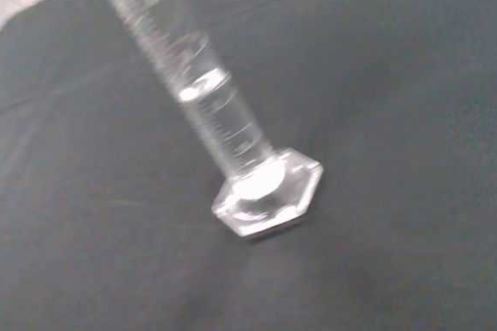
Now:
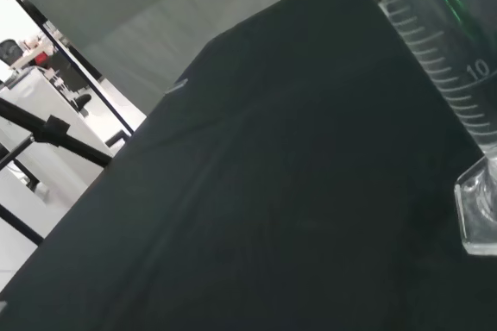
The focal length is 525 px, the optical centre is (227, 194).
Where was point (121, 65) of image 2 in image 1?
out of view
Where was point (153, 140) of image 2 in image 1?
out of view
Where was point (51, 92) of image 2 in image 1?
out of view
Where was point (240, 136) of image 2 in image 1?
[51, 118]
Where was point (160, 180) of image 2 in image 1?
out of view
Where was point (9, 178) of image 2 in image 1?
out of view
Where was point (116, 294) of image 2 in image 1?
out of view
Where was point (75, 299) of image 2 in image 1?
out of view
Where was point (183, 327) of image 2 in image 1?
[0, 311]
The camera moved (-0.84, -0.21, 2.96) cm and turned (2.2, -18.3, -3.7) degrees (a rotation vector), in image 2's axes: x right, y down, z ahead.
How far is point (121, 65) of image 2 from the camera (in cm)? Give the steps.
In image 1: out of view, so can't triangulate
Depth by eye ≈ 221.9 cm
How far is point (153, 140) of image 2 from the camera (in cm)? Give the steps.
In image 1: out of view, so can't triangulate
Depth by eye ≈ 66.8 cm
